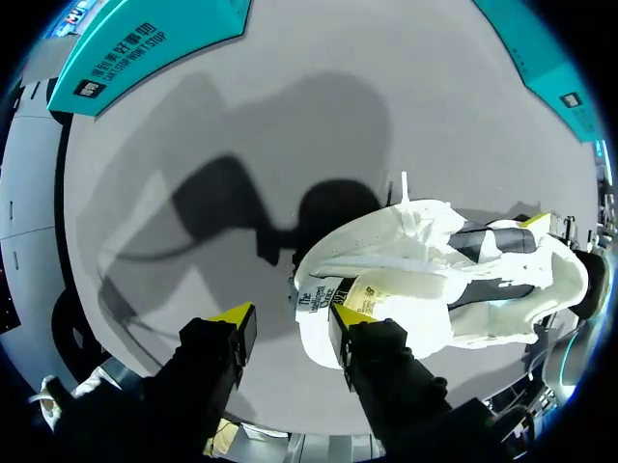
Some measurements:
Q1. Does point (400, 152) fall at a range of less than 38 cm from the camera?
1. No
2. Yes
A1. 2

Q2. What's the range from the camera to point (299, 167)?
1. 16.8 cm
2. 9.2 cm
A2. 1

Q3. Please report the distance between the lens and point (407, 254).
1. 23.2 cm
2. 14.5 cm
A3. 2

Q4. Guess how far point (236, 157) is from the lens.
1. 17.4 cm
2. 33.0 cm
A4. 1

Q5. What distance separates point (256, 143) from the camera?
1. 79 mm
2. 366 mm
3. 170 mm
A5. 3

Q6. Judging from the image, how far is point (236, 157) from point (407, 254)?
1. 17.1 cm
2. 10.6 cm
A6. 1

